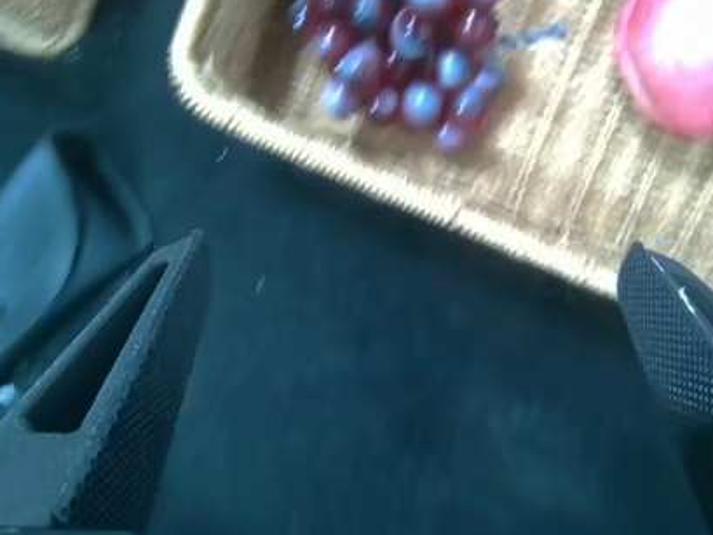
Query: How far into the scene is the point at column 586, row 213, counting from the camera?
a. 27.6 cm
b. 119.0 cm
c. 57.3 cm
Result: a.
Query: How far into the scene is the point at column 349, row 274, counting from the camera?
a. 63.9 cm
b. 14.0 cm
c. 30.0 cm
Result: c.
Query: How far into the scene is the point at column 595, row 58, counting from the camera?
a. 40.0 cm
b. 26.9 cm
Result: b.
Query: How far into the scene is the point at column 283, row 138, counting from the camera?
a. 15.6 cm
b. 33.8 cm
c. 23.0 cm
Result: c.
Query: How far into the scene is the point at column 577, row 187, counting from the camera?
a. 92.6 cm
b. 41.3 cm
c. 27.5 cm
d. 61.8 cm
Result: c.
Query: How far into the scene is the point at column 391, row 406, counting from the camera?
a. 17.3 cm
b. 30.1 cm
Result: b.
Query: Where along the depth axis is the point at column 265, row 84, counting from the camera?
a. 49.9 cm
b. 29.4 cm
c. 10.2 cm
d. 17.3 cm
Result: b.
